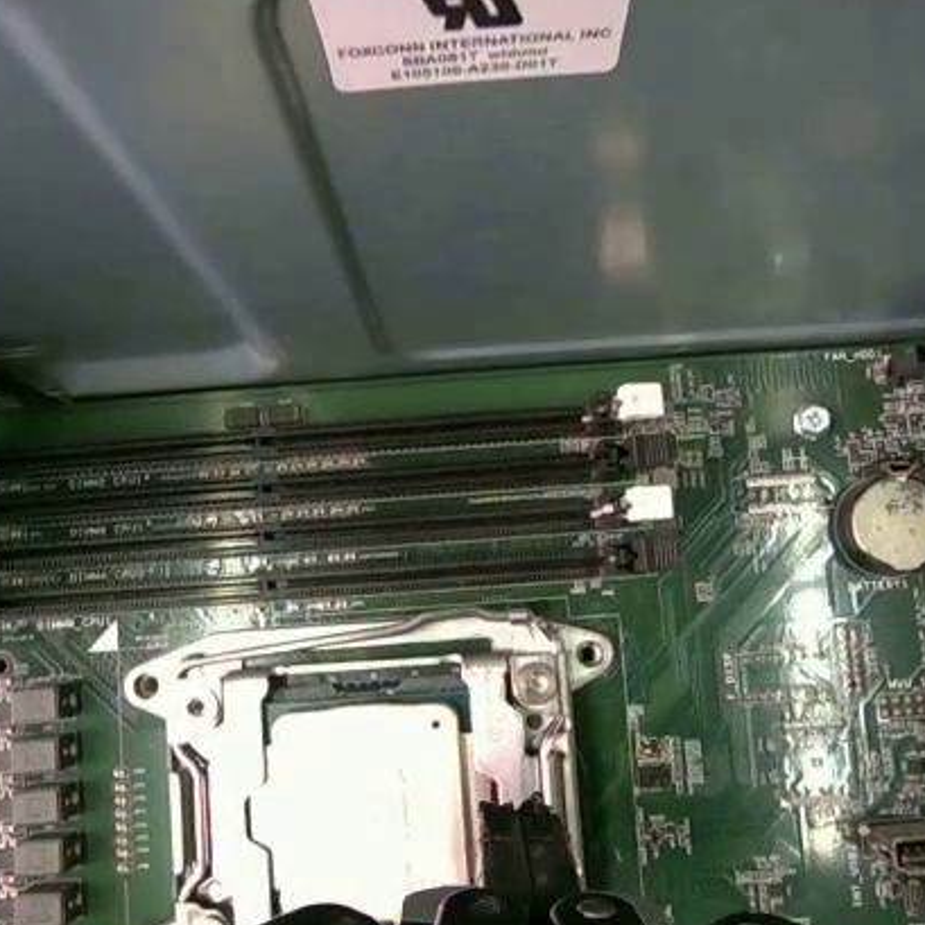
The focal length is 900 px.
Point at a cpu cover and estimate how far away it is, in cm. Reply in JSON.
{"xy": [218, 740], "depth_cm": 18.4}
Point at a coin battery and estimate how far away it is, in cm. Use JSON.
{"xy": [896, 519], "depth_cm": 18.5}
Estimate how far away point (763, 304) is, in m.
0.172
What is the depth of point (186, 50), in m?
0.086
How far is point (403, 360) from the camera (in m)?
0.190
